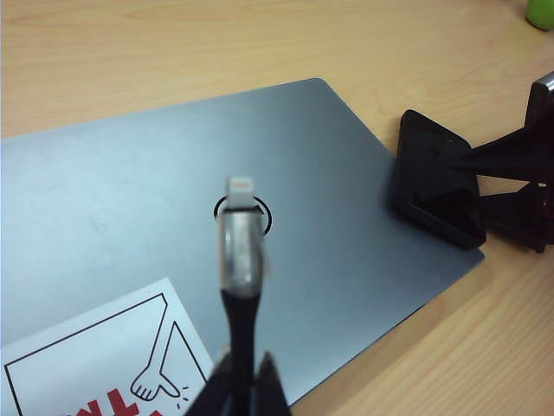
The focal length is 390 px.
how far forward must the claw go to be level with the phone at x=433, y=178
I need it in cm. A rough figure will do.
24

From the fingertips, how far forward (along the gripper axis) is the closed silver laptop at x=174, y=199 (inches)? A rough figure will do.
7

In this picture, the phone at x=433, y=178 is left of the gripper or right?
right

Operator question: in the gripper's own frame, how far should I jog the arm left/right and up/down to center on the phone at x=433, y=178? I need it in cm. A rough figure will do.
13 to the right; 6 down

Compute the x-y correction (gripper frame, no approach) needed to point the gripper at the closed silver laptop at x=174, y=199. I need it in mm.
65 to the left; 42 down

